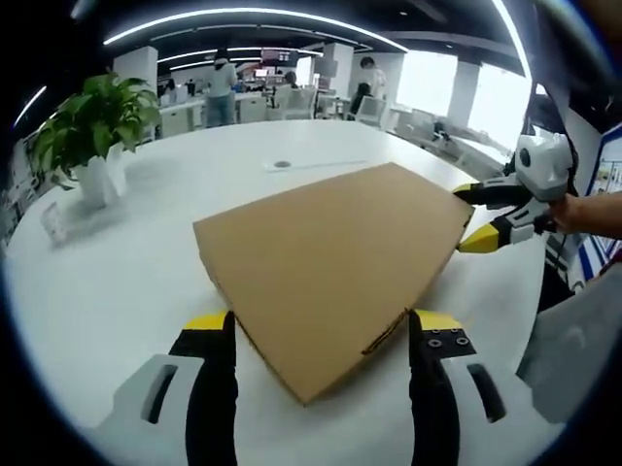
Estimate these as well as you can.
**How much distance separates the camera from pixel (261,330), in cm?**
From the viewpoint of this photo, pixel (261,330) is 9.3 centimetres away.

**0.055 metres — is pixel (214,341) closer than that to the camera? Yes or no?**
no

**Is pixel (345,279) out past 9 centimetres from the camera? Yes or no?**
yes

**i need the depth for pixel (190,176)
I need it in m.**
Relative to the camera, pixel (190,176) sits at a depth of 0.405 metres.

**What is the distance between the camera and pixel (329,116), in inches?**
From where the picture was taken, pixel (329,116) is about 149.9 inches away.

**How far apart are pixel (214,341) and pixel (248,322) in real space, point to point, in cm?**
Pixel (248,322) lies at a distance from pixel (214,341) of about 2.3 centimetres.

